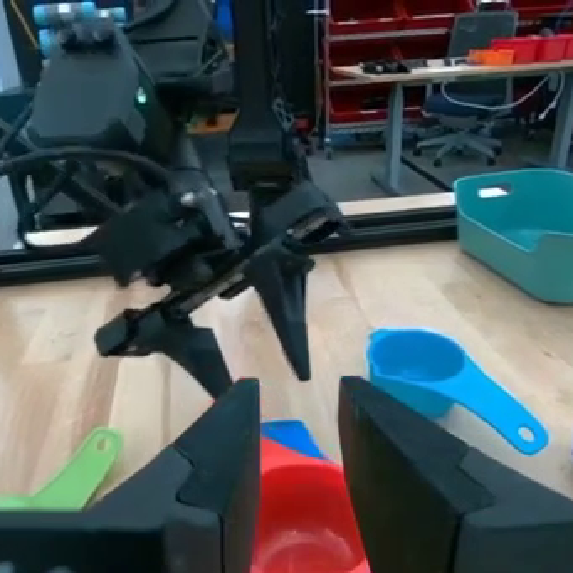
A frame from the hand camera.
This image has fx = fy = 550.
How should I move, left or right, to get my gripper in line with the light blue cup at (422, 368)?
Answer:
right
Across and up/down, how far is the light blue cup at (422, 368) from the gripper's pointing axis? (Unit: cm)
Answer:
right: 12.2 cm; down: 13.3 cm
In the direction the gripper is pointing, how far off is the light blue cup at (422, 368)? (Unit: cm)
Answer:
27.1 cm
